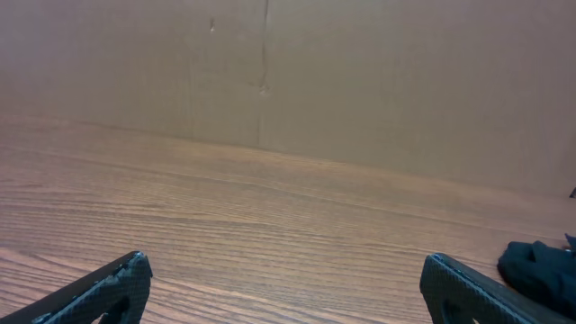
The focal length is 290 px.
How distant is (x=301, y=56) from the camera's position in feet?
1.77

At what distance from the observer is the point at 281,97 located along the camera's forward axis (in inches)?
22.85

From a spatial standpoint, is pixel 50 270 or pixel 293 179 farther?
pixel 293 179

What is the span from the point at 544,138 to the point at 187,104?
706mm

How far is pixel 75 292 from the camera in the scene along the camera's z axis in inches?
2.55

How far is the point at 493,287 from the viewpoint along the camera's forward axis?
67mm

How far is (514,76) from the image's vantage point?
512 millimetres

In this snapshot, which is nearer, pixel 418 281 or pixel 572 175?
pixel 418 281

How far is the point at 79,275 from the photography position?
298mm

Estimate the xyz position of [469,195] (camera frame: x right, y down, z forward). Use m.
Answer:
(0.353, 0.067, 0.557)

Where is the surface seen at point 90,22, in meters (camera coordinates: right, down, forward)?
(-0.378, -0.269, 0.561)

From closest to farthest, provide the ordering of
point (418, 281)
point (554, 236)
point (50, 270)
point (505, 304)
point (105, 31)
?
point (505, 304) < point (50, 270) < point (418, 281) < point (554, 236) < point (105, 31)

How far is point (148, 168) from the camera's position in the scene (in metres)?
0.51

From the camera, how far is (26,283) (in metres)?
0.28

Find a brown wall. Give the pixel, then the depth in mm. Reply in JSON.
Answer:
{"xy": [288, 63], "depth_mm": 550}

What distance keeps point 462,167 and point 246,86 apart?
46.9cm

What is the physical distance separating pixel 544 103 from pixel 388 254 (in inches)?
16.88

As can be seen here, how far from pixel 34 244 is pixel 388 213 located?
1.551ft
